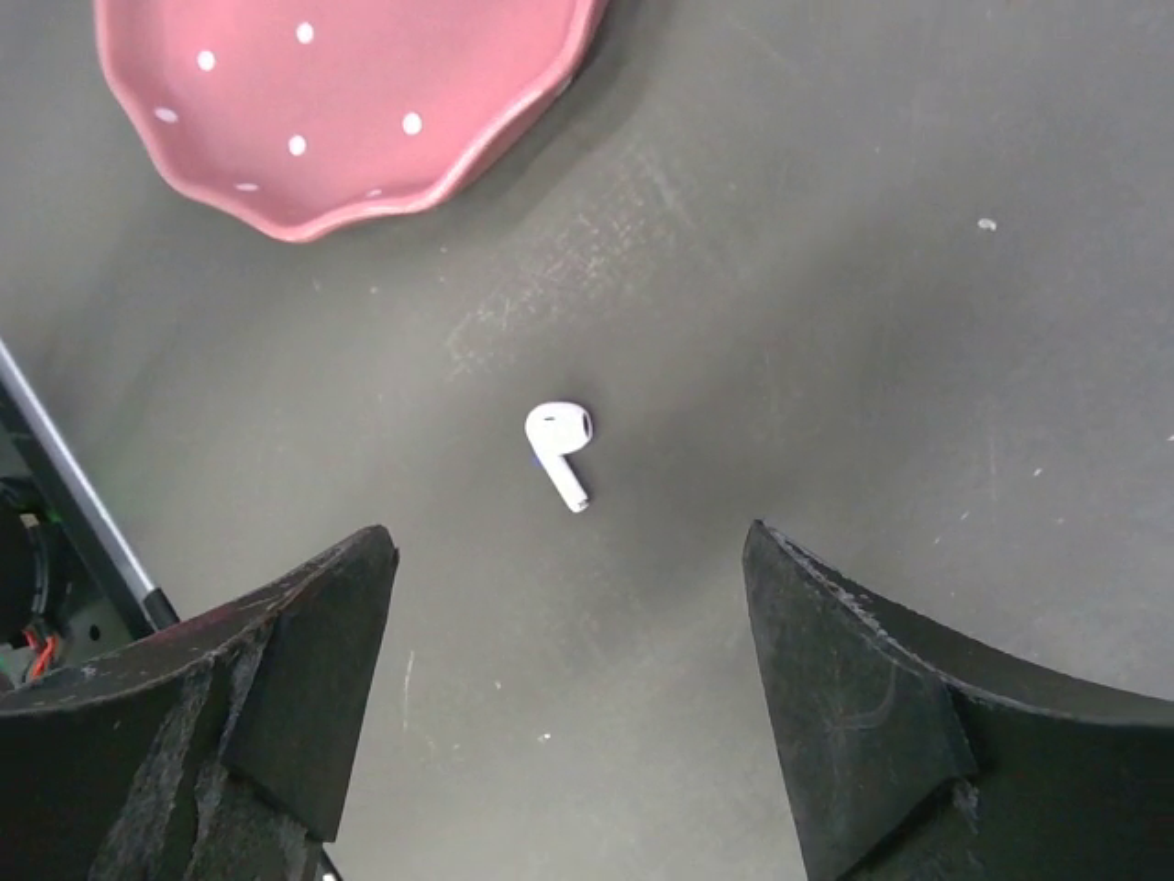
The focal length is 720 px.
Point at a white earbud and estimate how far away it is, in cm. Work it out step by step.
Position in the image: (560, 430)
Edges: (558, 402), (558, 490)
Span in pixels = 490 - 402 = 88 px
Physical span ≈ 2.6 cm
Depth = focal length * physical span / span in pixels = 720 * 2.6 / 88 = 21.3 cm
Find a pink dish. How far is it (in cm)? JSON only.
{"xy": [307, 118], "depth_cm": 22.9}
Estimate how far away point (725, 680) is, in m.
0.199
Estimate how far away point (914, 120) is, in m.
0.175
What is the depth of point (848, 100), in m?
0.180
